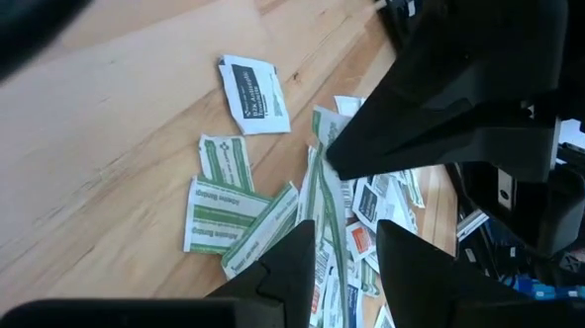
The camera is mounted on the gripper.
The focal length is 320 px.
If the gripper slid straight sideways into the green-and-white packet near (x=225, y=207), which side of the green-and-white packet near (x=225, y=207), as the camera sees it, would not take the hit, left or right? Left.
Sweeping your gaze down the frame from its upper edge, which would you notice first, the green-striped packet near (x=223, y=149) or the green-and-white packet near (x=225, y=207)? The green-striped packet.
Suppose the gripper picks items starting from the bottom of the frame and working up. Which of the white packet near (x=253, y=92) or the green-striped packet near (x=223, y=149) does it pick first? The green-striped packet.
